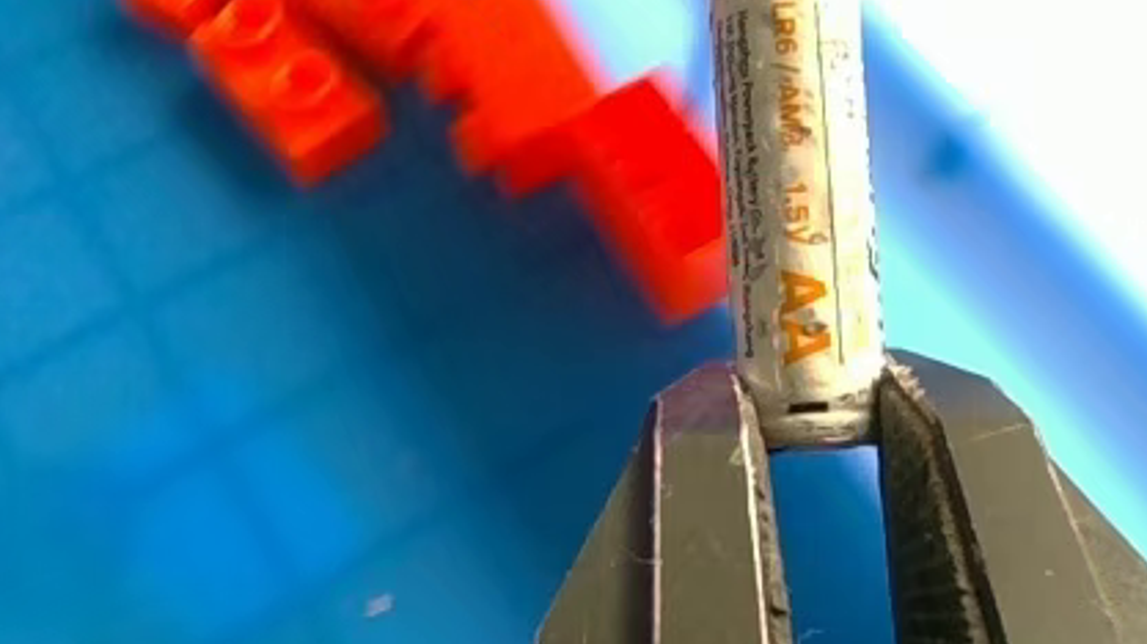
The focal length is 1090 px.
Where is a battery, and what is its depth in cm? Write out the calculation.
Position in the image: (799, 180)
Endpoints: (725, 188), (867, 177)
Apparent span = sqrt((867 - 725)^2 + (188 - 177)^2) = 142 px
True span: about 1.3 cm
Depth = focal length * true span / apparent span = 1090 * 1.3 / 142 = 10.0 cm
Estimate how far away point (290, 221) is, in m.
0.178
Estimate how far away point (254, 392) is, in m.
0.166
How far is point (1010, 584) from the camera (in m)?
0.064
